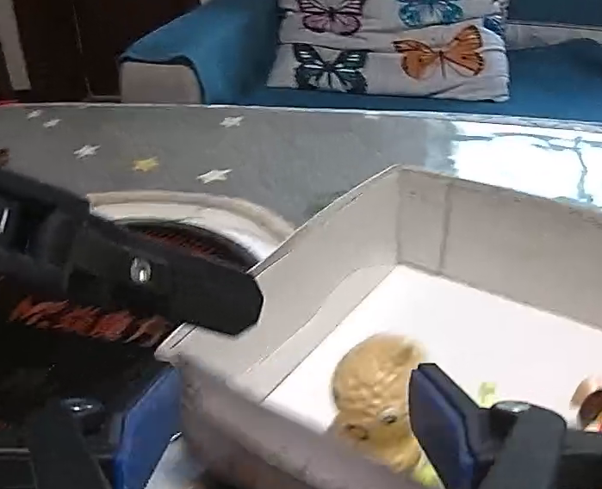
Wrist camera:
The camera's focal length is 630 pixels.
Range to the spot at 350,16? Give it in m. 1.571
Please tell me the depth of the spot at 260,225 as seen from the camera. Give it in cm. 46.6
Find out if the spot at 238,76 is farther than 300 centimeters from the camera No.
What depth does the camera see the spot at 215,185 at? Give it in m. 0.513
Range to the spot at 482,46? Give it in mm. 1492
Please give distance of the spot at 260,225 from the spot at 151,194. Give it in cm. 10.6
